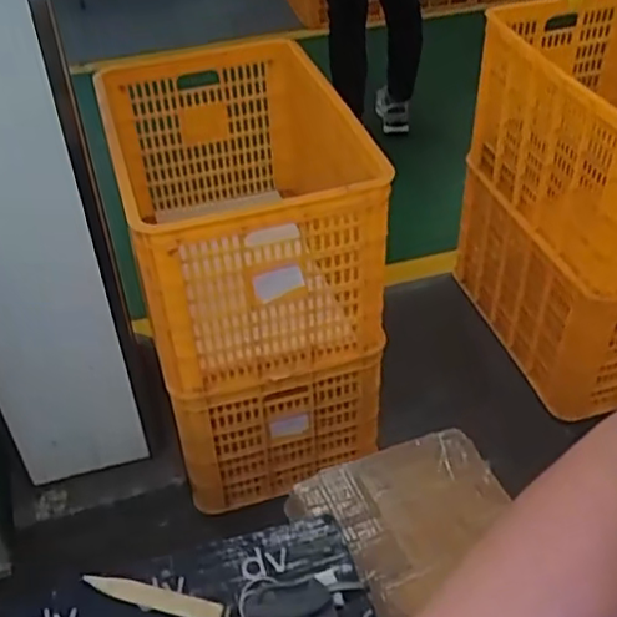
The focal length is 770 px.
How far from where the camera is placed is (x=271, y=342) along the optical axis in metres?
1.413

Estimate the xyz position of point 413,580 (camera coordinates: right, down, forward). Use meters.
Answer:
(0.120, 0.311, 0.883)

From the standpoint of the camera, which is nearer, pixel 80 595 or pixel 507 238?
pixel 80 595

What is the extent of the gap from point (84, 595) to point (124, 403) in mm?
925

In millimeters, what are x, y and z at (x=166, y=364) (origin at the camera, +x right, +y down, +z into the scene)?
(-256, 101, 1376)

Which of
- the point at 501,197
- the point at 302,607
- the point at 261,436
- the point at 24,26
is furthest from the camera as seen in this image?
the point at 501,197

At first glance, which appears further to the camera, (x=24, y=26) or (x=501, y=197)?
(x=501, y=197)

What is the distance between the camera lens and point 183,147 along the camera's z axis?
1.820m

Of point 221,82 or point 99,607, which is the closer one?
point 99,607

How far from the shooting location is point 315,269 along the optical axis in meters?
1.335

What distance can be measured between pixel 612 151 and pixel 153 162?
98.5 cm

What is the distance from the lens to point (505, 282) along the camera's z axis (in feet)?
6.509

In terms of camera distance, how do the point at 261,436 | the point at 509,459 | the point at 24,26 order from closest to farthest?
the point at 24,26, the point at 261,436, the point at 509,459

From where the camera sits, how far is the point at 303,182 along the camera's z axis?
6.505 feet

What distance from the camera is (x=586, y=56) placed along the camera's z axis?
188.1 cm

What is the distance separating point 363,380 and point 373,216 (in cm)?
42.9

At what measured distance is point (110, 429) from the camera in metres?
1.691

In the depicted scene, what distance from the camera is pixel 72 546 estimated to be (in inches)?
64.45

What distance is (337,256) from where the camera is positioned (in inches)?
51.82

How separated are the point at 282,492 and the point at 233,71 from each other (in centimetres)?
94.6

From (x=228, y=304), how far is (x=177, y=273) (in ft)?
0.411

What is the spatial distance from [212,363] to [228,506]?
45.6 centimetres

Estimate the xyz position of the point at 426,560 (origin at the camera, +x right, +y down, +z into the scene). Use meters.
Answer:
(0.138, 0.294, 0.901)
